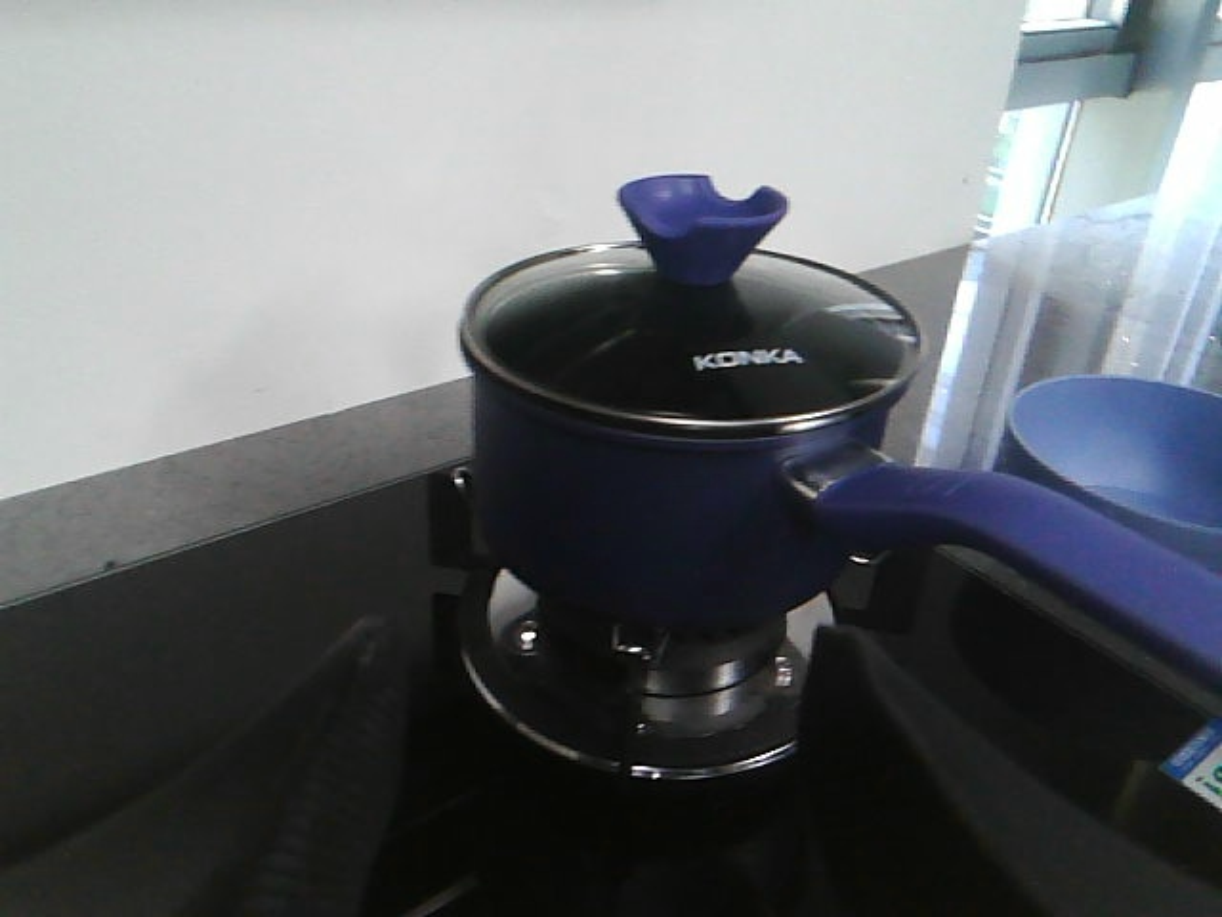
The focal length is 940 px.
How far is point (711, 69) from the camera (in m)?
0.633
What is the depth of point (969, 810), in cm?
7.2
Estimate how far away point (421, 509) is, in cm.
48.6
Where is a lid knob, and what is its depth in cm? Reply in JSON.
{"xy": [697, 234], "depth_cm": 31.3}
